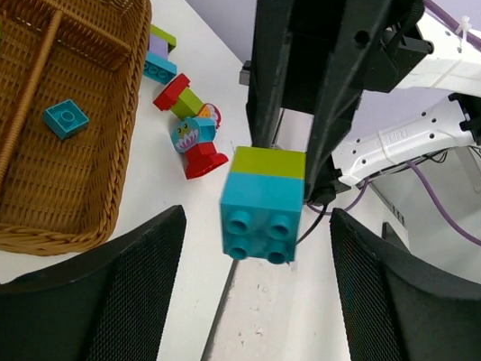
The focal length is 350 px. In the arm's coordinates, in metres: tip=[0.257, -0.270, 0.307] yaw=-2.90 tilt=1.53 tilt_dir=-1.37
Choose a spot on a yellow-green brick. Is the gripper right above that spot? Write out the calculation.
Yellow-green brick: at (249, 160)
Where the gripper would land: (33, 320)
Gap right in the picture ~ -0.008 m (measured parallel to the ground, though from here the point appears right of the landing spot)
Gap up in the picture ~ 0.023 m
Picture right, in the arm's axes = (cos(yaw), sin(yaw)) = (cos(-2.90), sin(-2.90)) = (-0.971, -0.239)
Picture up, in the arm's axes = (-sin(yaw), cos(yaw)) = (0.239, -0.971)
Move = gap right * picture right + gap up * picture up = -0.008 * (-0.971, -0.239) + 0.023 * (0.239, -0.971) = (0.013, -0.020) m
New position = tip + move = (0.257, -0.270) + (0.013, -0.020) = (0.270, -0.290) m
Length of the move = sqrt(0.013**2 + (-0.020)**2) = 0.024 m
Lined up (within 0.02 m)? 0.024 >= 0.02, so no
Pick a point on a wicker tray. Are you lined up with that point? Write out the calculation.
Wicker tray: at (74, 19)
Where the gripper would land: (33, 320)
Gap right in the picture ~ -0.092 m (measured parallel to the ground, though from here the point appears right of the landing spot)
Gap up in the picture ~ 0.303 m
Picture right, in the arm's axes = (cos(yaw), sin(yaw)) = (cos(-2.90), sin(-2.90)) = (-0.971, -0.239)
Picture up, in the arm's axes = (-sin(yaw), cos(yaw)) = (0.239, -0.971)
Move = gap right * picture right + gap up * picture up = -0.092 * (-0.971, -0.239) + 0.303 * (0.239, -0.971) = (0.162, -0.272) m
New position = tip + move = (0.257, -0.270) + (0.162, -0.272) = (0.419, -0.542) m
Length of the move = sqrt(0.162**2 + (-0.272)**2) = 0.317 m
Lined up (within 0.02 m)? 0.317 >= 0.02, so no
